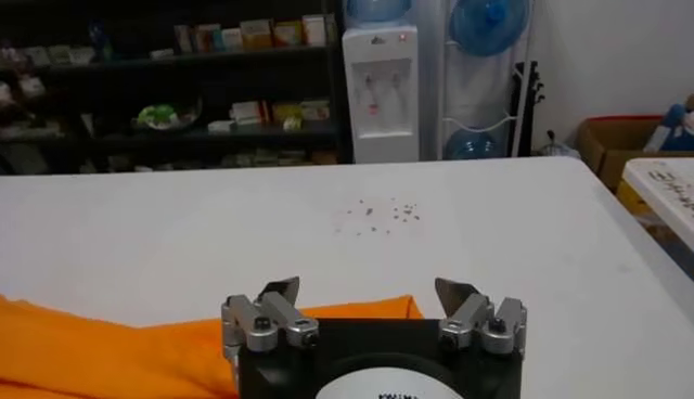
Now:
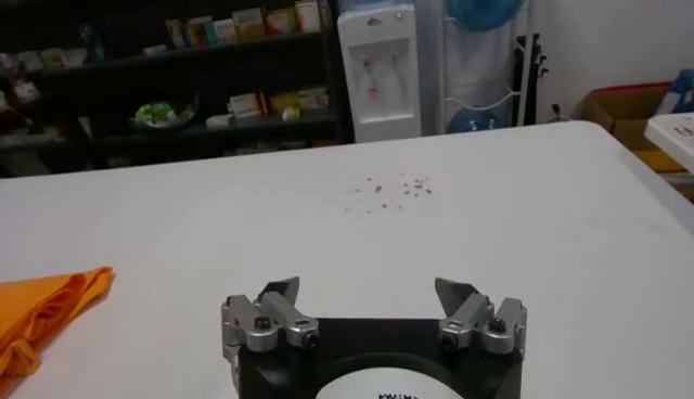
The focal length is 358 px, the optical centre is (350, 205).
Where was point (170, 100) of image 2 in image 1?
[174, 103]
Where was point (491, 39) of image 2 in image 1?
[491, 64]
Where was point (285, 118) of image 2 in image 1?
[286, 128]
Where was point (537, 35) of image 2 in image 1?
[535, 62]
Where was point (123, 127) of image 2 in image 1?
[125, 126]
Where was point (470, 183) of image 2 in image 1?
[456, 212]
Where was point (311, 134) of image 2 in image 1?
[311, 145]
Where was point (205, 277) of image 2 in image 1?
[198, 288]
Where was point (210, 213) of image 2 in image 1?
[207, 225]
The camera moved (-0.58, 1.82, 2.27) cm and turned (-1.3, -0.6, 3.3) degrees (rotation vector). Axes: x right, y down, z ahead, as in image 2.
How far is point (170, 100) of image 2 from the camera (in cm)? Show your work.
Match in image 1: (174, 103)
Lens distortion: small
Without the rotation = (174, 103) rotated by (1.3, 0.6, -3.3) degrees = (172, 105)
Parallax in y = 105 - 100 = 5 px, too small to triangulate
Depth by eye ≈ 199.7 cm
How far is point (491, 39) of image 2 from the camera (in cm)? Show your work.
Match in image 1: (491, 64)
Lens distortion: small
Without the rotation = (491, 64) rotated by (1.3, 0.6, -3.3) degrees = (488, 46)
Parallax in y = 46 - 39 = 7 px, too small to triangulate
Depth by eye ≈ 167.8 cm
